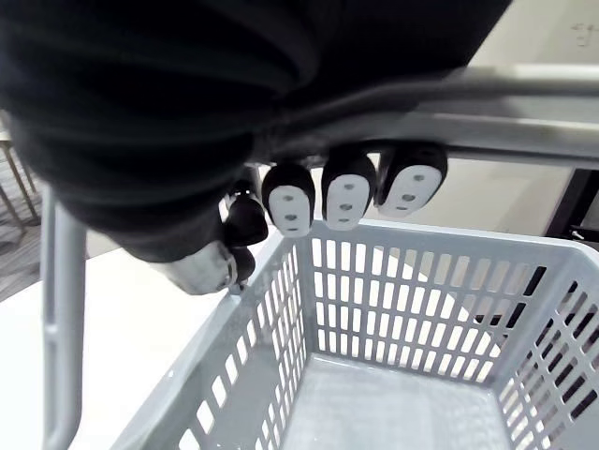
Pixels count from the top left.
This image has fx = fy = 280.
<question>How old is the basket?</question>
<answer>The photo doesn't show how old the basket is, so I can't tell.</answer>
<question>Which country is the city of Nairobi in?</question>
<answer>Nairobi is in Kenya.</answer>
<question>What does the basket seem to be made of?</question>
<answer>It seems to be made of plastic.</answer>
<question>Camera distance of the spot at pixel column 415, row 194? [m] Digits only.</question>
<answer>0.087</answer>
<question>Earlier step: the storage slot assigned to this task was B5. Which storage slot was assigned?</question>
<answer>Slot B5.</answer>
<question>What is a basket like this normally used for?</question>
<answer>It is normally used for holding or carrying things such as laundry or household items.</answer>
